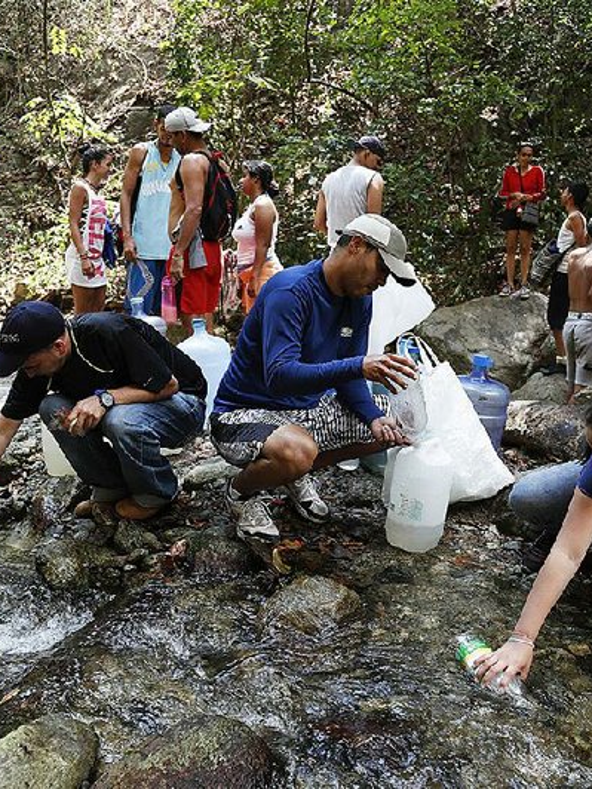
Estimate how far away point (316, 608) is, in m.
3.193
